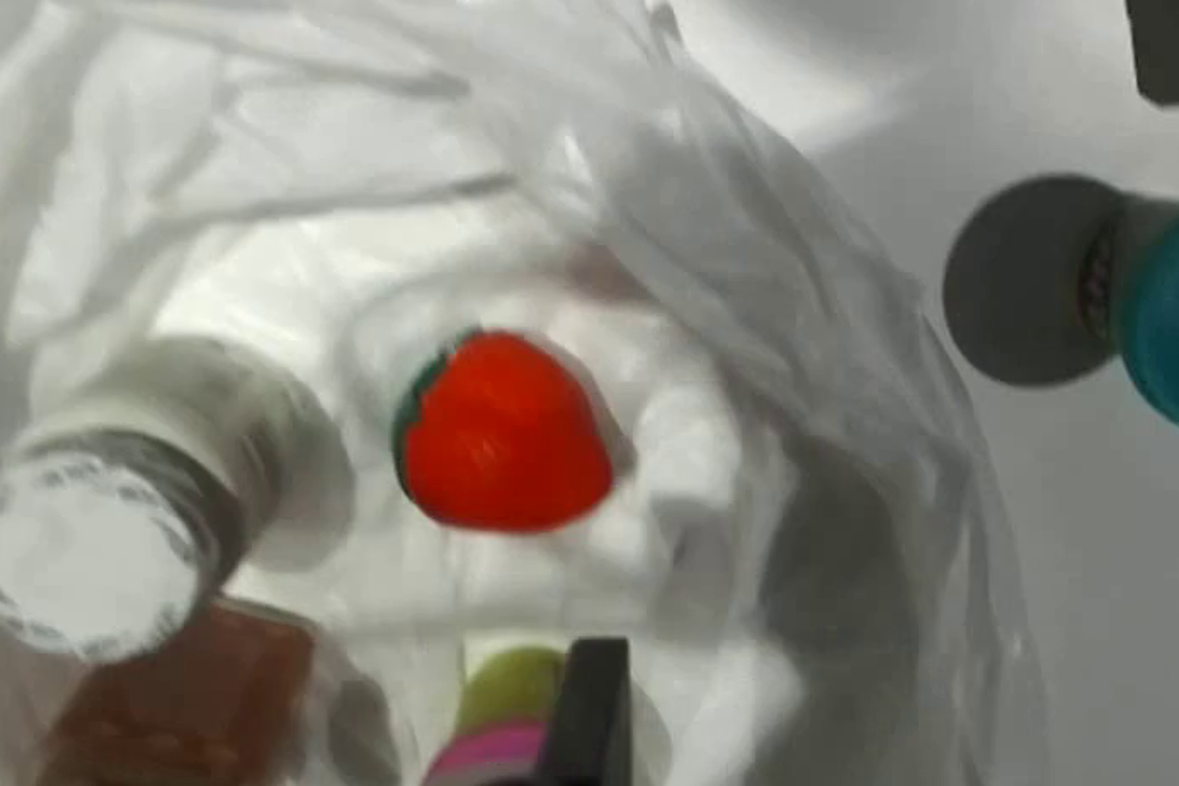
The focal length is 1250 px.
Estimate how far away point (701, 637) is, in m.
0.330
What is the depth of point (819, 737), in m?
0.342
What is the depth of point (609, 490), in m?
0.289
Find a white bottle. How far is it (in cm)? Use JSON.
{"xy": [126, 501], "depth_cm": 21.7}
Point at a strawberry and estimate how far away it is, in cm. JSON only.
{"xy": [504, 467], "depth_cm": 27.0}
